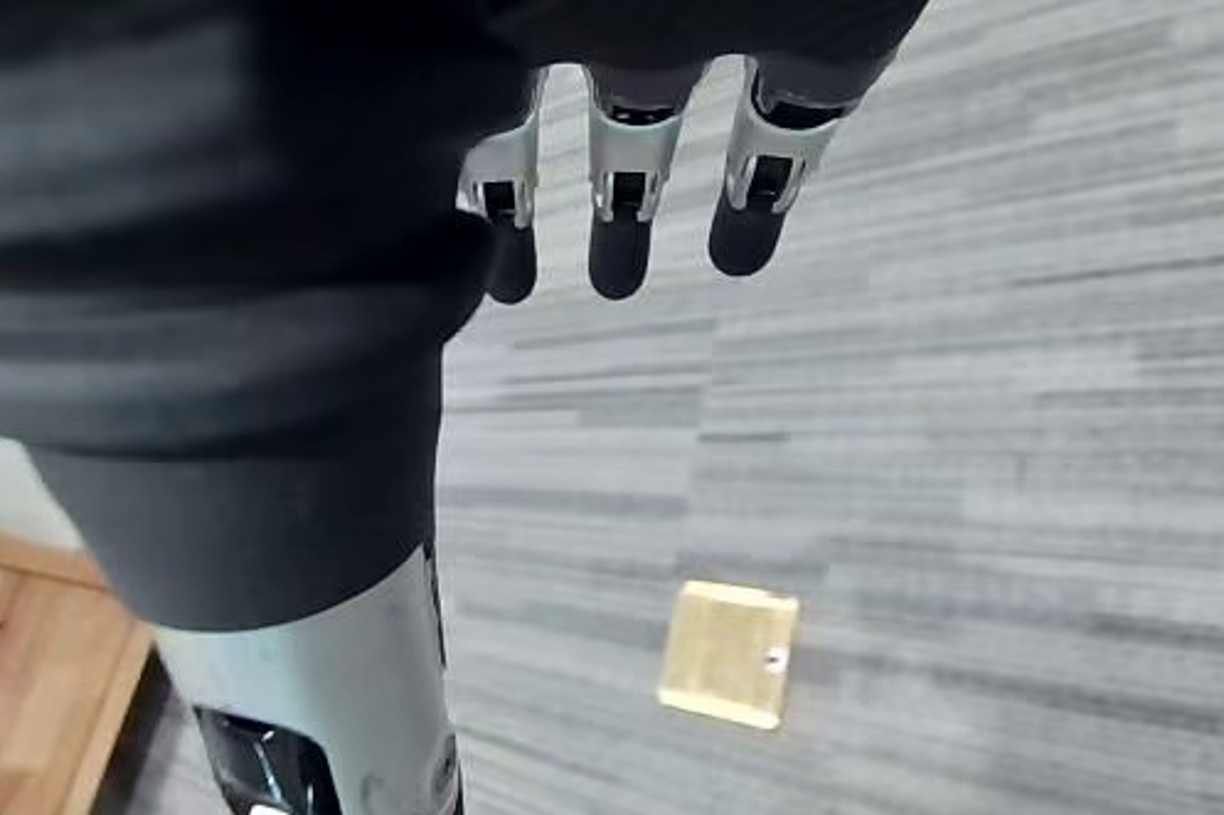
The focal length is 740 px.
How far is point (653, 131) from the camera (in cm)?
13.6
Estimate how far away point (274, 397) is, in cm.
5.2
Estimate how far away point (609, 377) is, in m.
0.88
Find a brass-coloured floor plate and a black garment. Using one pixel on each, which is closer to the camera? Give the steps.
Brass-coloured floor plate: pixel (732, 634), depth ≈ 67.2 cm
Black garment: pixel (156, 89), depth ≈ 4.2 cm
Compare the depths: 4.2 < 67.2
Closer to the camera: black garment
